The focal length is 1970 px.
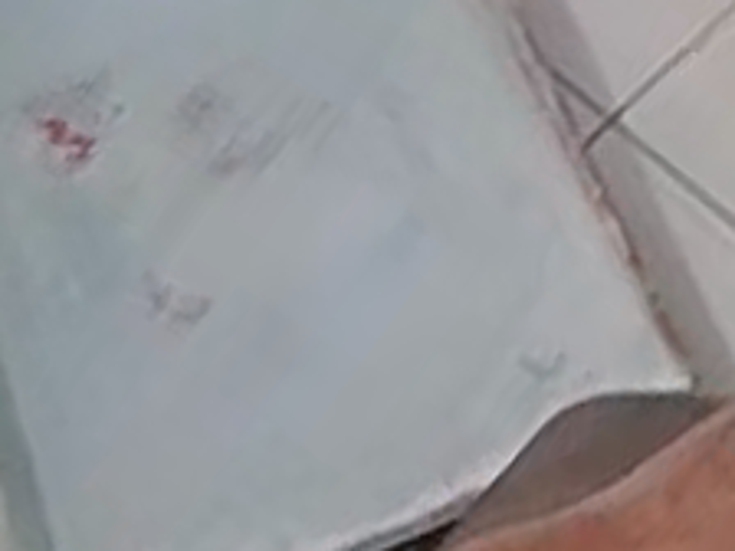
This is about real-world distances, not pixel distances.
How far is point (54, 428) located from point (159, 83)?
172mm

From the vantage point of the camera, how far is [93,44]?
905 millimetres

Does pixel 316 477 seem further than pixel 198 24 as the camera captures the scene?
No

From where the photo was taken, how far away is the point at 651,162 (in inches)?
35.10

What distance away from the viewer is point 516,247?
837 mm

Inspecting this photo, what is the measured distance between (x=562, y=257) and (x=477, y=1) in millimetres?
114

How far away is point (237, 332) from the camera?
2.775ft

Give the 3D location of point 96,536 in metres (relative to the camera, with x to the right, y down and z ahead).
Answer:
(-0.109, 0.104, 0.795)

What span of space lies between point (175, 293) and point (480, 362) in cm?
13.8

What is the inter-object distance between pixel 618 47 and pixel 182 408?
260mm

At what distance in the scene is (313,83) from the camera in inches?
34.88

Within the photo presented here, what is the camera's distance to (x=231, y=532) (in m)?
0.799

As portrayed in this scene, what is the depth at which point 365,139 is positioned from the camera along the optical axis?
0.875 metres

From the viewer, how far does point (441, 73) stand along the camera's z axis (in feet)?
2.869

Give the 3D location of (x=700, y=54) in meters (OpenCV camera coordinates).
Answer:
(0.152, -0.102, 0.912)

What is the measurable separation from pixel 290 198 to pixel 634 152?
6.13 inches

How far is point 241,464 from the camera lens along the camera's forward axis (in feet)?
2.676

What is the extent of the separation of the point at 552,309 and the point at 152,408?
0.564 ft

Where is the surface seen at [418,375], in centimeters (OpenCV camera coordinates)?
(2.1, 4.1, 82.2)
